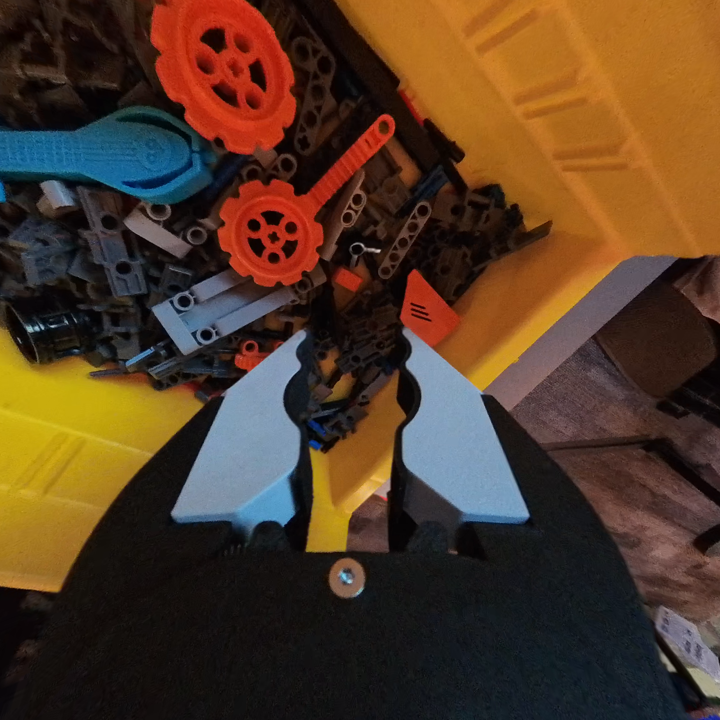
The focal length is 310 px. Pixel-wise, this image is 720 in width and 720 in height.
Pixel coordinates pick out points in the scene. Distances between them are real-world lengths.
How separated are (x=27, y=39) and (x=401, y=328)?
0.147 m

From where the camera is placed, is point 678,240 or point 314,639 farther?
point 678,240

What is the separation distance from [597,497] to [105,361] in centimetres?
227.1

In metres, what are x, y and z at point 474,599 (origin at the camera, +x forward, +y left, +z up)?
(0.048, -0.017, -0.036)

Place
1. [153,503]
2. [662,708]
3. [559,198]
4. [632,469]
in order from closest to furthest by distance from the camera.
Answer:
[662,708] < [153,503] < [559,198] < [632,469]

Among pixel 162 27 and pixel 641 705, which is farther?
pixel 162 27

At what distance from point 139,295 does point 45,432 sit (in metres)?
0.067

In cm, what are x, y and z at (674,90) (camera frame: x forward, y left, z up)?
(6.7, -6.6, 5.7)

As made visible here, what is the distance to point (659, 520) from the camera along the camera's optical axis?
2017 mm

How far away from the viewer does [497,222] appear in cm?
15.7

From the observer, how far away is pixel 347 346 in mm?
180

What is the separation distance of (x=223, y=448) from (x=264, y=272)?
0.248 feet

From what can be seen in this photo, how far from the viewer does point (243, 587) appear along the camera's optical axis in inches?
1.93

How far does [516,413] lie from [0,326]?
1.425 meters

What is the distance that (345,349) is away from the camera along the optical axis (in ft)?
0.589

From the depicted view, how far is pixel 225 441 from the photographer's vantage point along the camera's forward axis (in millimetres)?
79

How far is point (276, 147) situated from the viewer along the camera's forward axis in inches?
4.82

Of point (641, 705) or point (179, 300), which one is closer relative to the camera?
point (641, 705)

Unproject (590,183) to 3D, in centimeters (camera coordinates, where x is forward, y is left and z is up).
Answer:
(10.6, -7.7, 5.9)

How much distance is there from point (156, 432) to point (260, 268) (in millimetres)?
99

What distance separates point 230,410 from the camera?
0.088 m

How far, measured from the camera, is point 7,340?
13.9cm

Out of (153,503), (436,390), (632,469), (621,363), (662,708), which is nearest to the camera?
(662,708)
